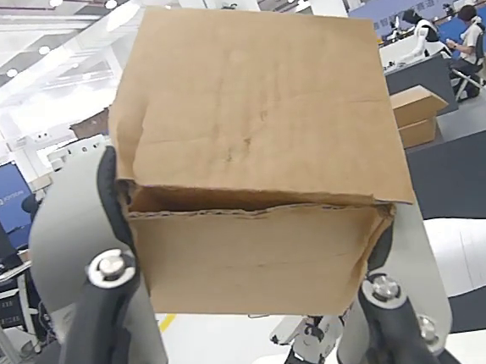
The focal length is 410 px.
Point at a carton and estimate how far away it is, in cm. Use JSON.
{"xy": [253, 162], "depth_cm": 10.4}
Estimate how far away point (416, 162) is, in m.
1.232
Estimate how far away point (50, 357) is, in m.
0.084
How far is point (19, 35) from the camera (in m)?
6.437
